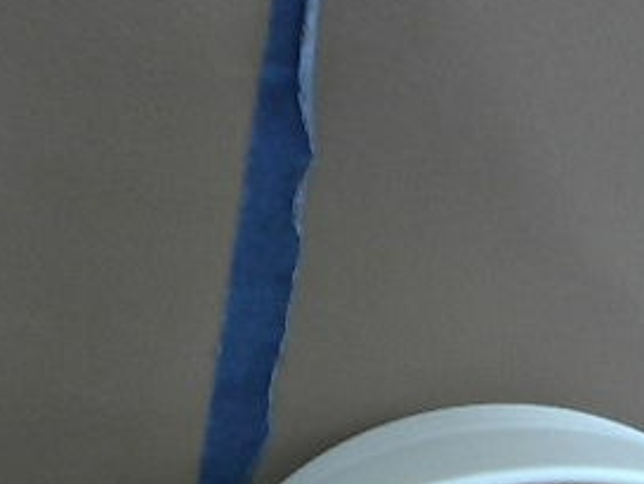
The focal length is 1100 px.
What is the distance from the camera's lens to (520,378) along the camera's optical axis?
0.172 m

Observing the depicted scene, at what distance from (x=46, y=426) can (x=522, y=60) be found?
3.62 inches

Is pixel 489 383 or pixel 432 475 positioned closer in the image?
pixel 432 475

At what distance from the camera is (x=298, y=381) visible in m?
0.172

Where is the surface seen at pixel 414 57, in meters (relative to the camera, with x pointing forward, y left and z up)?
(0.159, -0.014, 0.027)

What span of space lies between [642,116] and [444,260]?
0.121 feet

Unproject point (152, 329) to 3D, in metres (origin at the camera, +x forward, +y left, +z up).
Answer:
(0.170, 0.026, -0.013)

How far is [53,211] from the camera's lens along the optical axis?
0.544 feet

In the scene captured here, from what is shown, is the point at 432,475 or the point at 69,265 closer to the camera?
the point at 432,475

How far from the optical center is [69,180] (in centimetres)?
16.5

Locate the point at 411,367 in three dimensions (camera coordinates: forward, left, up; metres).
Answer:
(0.171, -0.014, -0.019)

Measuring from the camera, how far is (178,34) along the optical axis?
159 millimetres

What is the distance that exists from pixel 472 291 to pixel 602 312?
2.0 cm

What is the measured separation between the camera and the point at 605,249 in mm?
167

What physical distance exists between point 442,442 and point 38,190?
0.070 m

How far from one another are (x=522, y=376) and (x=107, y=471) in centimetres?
6.6

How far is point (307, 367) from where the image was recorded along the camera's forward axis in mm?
172

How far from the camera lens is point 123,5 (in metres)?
0.158

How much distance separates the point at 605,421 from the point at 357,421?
0.126 ft

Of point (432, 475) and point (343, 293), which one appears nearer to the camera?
point (432, 475)

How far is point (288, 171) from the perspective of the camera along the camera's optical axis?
0.538 ft
